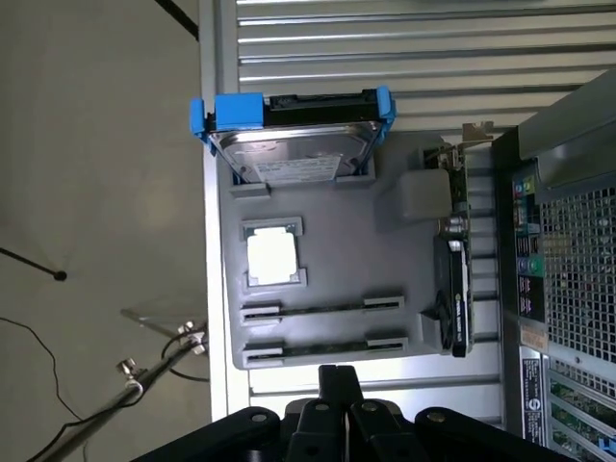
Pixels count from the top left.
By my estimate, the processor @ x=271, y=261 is 340 mm from the camera.
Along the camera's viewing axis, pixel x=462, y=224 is 279 mm out.
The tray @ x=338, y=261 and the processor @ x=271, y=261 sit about 62 mm from each other.
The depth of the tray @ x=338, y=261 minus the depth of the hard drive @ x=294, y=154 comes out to 106 mm.
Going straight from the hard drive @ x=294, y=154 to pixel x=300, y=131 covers 35 mm.
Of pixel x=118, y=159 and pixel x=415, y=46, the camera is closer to pixel x=415, y=46.
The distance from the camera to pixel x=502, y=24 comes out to 373 mm.
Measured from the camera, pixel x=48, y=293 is 1220 mm away.
